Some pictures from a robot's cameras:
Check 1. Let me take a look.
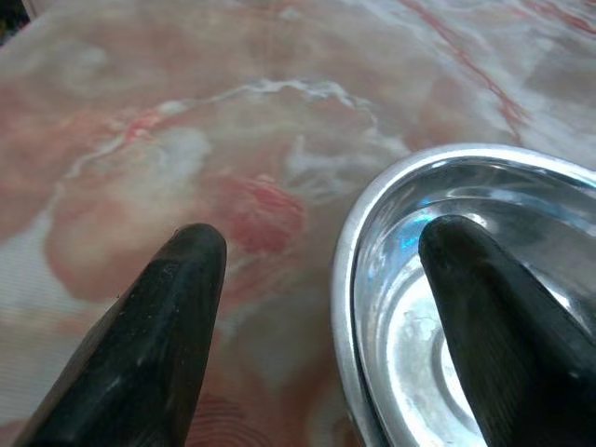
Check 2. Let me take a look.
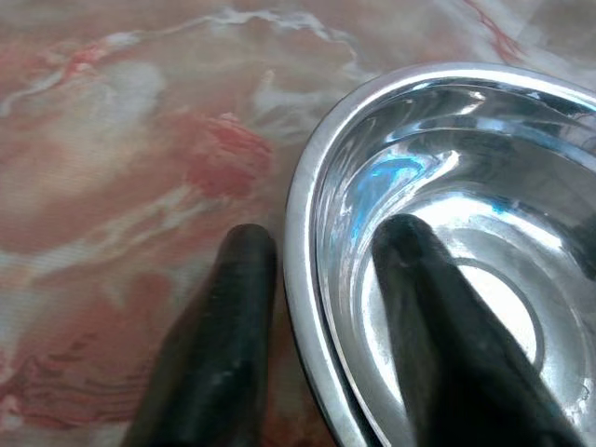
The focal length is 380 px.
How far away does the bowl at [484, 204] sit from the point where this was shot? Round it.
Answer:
16 centimeters
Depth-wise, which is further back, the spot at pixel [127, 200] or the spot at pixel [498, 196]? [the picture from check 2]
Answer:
the spot at pixel [498, 196]
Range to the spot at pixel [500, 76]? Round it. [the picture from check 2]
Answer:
12 centimeters
